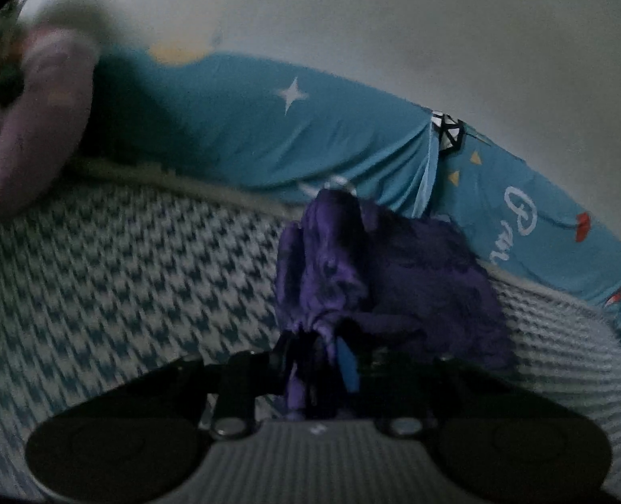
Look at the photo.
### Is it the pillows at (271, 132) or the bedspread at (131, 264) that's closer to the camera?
bedspread

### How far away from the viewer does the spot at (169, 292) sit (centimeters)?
22.4

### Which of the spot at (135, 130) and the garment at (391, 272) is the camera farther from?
spot at (135, 130)

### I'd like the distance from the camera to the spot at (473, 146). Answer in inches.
13.5

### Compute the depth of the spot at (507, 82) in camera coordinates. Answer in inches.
13.3

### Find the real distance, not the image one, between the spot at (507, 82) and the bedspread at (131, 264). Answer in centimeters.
55.5

